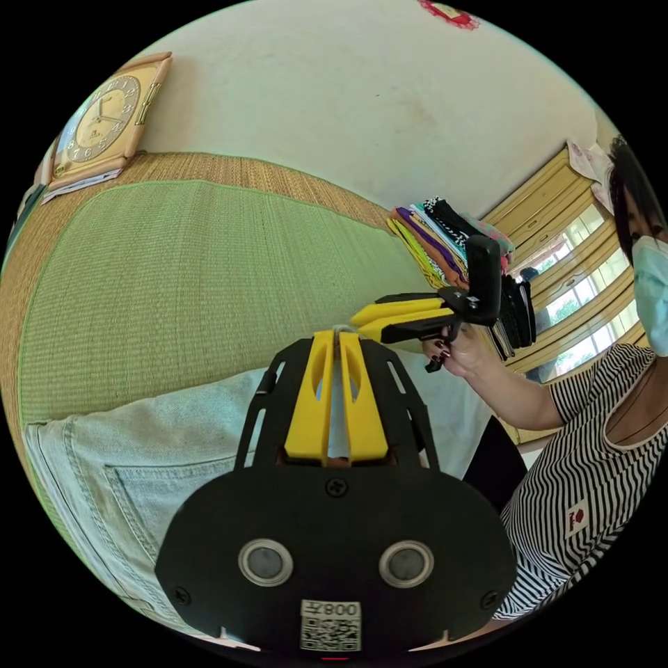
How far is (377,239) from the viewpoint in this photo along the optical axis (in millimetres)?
647

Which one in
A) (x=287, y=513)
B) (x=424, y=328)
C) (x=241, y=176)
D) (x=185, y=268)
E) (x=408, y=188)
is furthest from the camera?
(x=408, y=188)

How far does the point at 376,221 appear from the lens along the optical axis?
2.436 ft

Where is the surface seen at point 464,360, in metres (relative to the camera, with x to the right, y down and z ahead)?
(0.181, 0.031, 0.248)

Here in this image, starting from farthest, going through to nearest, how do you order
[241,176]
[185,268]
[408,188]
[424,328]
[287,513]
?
1. [408,188]
2. [241,176]
3. [185,268]
4. [424,328]
5. [287,513]

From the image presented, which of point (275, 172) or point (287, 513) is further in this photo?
point (275, 172)

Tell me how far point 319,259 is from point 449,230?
609 mm

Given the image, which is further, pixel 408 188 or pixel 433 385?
pixel 408 188

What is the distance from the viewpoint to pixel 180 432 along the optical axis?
5.57 inches

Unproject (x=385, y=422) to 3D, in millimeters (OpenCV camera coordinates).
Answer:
(18, 32, 72)

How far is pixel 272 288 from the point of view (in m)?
0.330

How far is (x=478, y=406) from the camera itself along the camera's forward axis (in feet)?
1.794

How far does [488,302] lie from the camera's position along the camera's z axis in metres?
0.199

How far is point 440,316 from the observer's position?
19.1 centimetres

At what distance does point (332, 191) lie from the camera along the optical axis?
0.638 meters

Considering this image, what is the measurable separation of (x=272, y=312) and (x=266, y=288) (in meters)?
0.048

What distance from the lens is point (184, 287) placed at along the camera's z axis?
0.233 metres

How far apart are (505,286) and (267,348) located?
1.334 meters

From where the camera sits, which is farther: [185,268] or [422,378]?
[422,378]

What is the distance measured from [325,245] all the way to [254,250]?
19.8 cm

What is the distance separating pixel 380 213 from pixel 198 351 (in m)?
0.945

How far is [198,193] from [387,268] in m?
0.561

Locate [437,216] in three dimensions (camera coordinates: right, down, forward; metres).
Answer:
(0.415, -0.517, 0.669)
